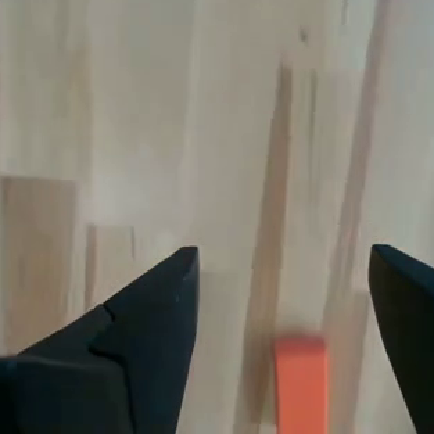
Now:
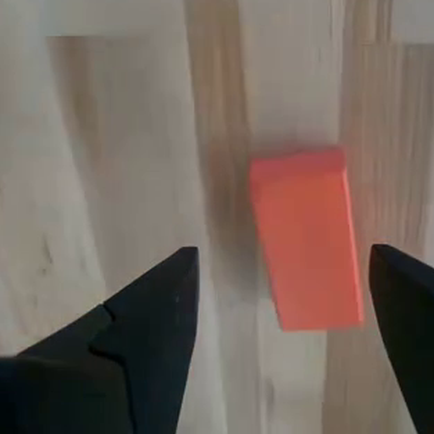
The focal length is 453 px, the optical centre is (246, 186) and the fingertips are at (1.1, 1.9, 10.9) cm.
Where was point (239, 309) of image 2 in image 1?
[247, 429]
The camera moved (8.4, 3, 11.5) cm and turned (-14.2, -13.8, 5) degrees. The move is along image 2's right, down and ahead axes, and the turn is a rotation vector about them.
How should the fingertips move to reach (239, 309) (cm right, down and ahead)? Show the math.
In image 1: (247, 429)
Lens distortion: small
Corrected for the turn = (247, 429) rotated by (14.2, 13.8, -5) degrees = (369, 299)
Shift in x = 369 − 239 = 130 px
Pixels from centre = 369 − 246 = 123 px
Depth = (focal length × move right − pixels from centre × move ahead) / shift = (453 × 8.4 − 123 × 11.5) / 130 = (3805.2 − 1414.5) / 130 = 2390.7 / 130 = 18.4 cm
Right of the camera = (x − centre x) × depth / focal length = (239 − 246) × 18.4 / 453 = -0.3 cm
Down from the camera = (y − centre y) × depth / focal length = (309 − 186) × 18.4 / 453 = 5.0 cm
From the fingertips = (right, down, depth) − fingertips = (-0.3, 5.0, 18.4) − (1.1, 1.9, 10.9) = (-1.4, 3.1, 7.5) cm
Is that point where the fingertips would close? no
